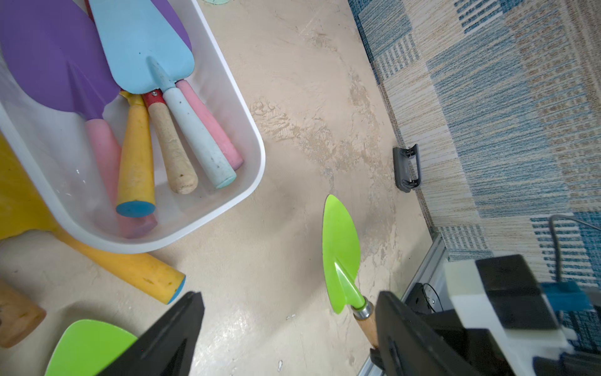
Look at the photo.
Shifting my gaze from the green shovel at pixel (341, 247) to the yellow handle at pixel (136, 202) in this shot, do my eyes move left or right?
left
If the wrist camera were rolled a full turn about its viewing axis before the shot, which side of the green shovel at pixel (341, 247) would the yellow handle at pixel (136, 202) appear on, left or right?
left
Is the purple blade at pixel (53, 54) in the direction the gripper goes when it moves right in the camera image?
no
